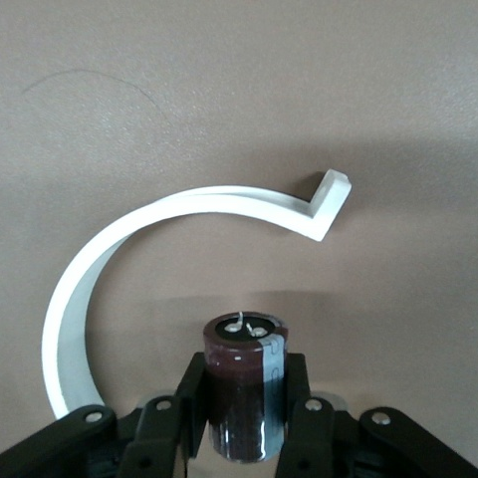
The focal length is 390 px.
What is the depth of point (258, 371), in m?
0.13
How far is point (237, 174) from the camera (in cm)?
17.2
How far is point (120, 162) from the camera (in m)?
0.17
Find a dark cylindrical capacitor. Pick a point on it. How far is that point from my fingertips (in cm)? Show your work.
Where the fingertips would meet: pixel (247, 389), depth ≈ 16.4 cm
Dark cylindrical capacitor: pixel (245, 343), depth ≈ 12.9 cm
Ahead = object depth - fingertip depth = 12.9 - 16.4 = -3.5 cm
Right of the fingertips ≈ 0.1 cm
Down from the fingertips ≈ -2.9 cm
Straight-line distance = sqrt(ahead^2 + right^2 + down^2) = sqrt((-3.5)^2 + 0.1^2 + (-2.9)^2) = 4.5 cm
